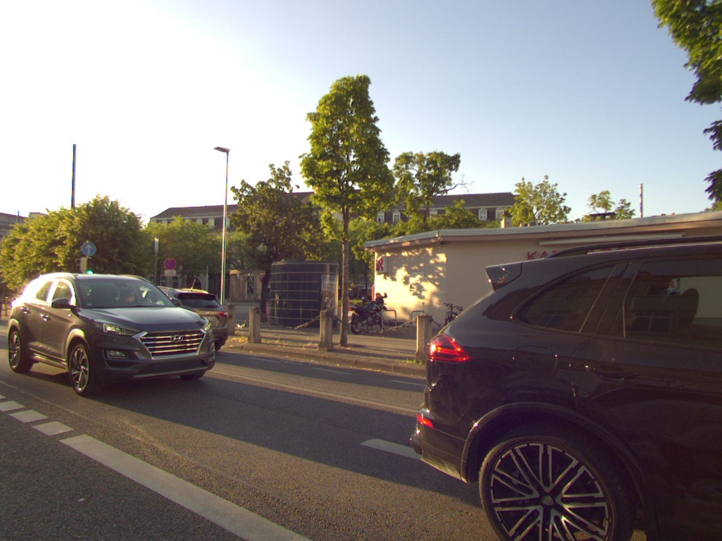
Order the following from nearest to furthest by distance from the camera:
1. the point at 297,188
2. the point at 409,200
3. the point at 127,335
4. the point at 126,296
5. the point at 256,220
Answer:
1. the point at 127,335
2. the point at 126,296
3. the point at 256,220
4. the point at 297,188
5. the point at 409,200

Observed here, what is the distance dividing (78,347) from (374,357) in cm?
672

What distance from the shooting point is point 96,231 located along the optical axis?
27.9 metres

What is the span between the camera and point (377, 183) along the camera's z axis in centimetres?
1341

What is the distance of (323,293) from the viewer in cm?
1949

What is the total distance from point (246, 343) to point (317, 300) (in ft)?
18.2

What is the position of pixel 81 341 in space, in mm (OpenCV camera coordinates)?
(-3903, 958, 6487)

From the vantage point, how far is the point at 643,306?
2606 millimetres

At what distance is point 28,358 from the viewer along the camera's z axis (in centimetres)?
750

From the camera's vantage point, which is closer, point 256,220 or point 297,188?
point 256,220

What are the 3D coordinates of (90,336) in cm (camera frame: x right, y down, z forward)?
(-347, 82, 597)

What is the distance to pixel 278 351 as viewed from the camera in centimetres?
1243

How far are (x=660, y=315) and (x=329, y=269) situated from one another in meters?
17.3

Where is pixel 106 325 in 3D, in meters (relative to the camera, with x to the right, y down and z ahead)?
(-3.31, 0.69, 6.08)

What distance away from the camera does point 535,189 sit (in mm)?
34525

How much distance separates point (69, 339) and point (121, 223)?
81.9 feet

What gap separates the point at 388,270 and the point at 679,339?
21.3 m

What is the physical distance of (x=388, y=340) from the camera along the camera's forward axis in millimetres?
15283

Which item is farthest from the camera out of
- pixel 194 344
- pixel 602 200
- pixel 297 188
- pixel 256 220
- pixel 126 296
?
pixel 602 200

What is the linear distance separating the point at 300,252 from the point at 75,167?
1813cm

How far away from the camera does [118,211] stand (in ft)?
101

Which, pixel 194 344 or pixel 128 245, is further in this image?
pixel 128 245

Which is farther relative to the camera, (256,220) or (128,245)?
(128,245)
